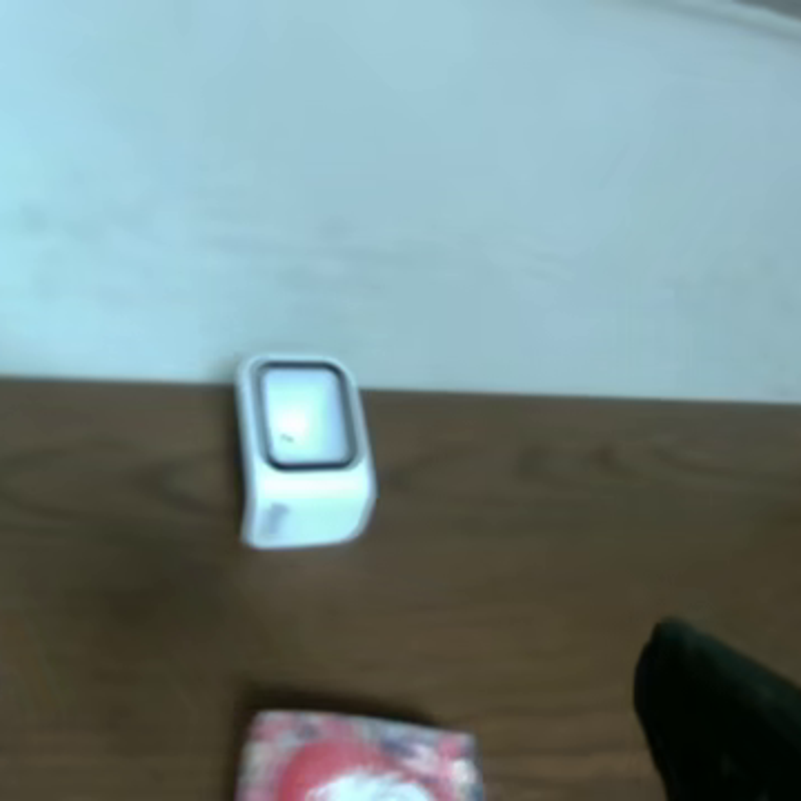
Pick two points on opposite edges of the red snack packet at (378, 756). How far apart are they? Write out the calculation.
Physical size ~ 12.3 cm
Opposite edges: (245, 756), (472, 756)
Apparent size = 472 - 245 = 227 px
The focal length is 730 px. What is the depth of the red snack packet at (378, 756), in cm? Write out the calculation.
Depth = focal length * physical size / apparent size = 730 * 12.3 / 227 = 39.6 cm
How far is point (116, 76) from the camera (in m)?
0.425
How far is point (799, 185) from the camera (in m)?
0.587
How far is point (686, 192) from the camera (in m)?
0.569
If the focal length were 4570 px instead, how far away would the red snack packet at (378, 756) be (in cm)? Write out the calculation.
Depth = focal length * physical size / apparent size = 4570 * 12.3 / 227 = 247.6 cm
